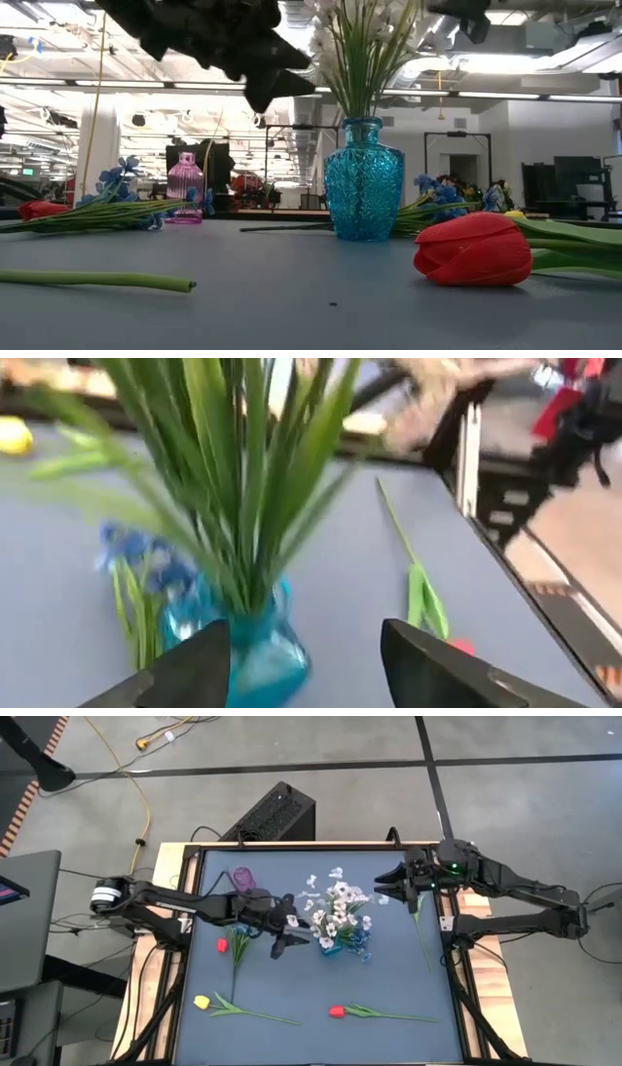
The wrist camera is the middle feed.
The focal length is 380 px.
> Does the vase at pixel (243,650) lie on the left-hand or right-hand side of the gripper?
left
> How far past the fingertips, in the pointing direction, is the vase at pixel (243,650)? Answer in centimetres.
6.9
